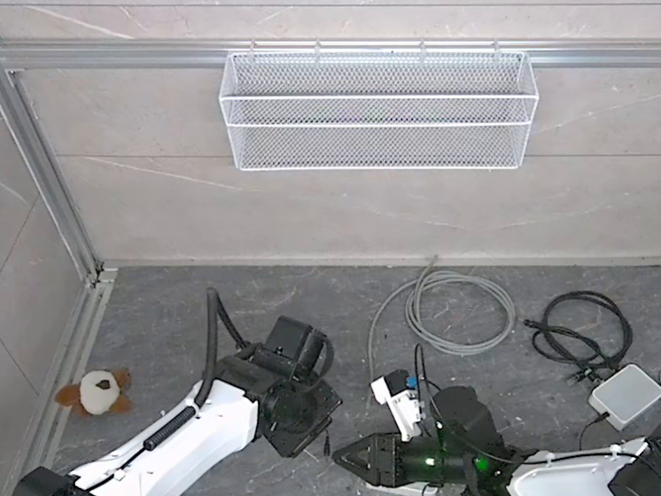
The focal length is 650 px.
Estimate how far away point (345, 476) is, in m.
0.954
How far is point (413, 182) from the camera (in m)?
1.131
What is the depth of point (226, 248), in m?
1.253
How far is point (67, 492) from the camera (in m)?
0.476
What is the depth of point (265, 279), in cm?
122.0
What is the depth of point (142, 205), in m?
1.167
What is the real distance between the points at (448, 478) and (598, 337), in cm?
48.1
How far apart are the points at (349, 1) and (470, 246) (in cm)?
51.9
